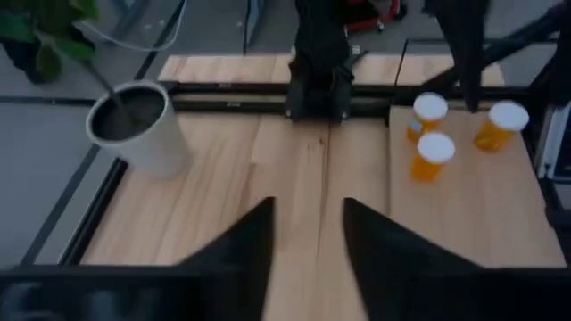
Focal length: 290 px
The depth of the surface at [325, 34] is 428mm.
The camera is separated from the surface at [463, 119] by 483mm.
The surface at [497, 153] has a depth from the camera of 443mm.
For the surface at [137, 53] versus the surface at [505, 87], the deeper object is the surface at [137, 53].
The surface at [180, 187] appears at a camera distance of 532mm.
The estimated depth of the surface at [277, 230] from the camera is 464mm.
